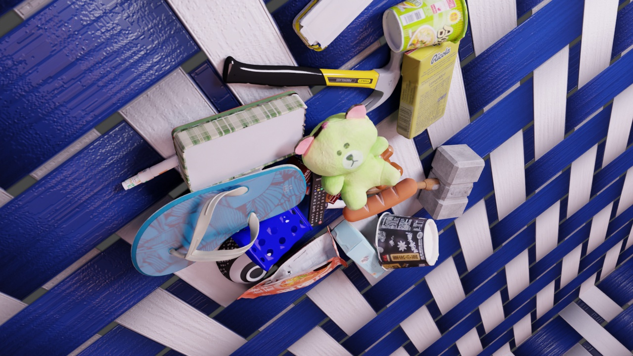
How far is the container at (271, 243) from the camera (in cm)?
82.0
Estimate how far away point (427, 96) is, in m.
0.821
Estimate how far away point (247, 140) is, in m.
0.675
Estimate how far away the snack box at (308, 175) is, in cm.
87.0
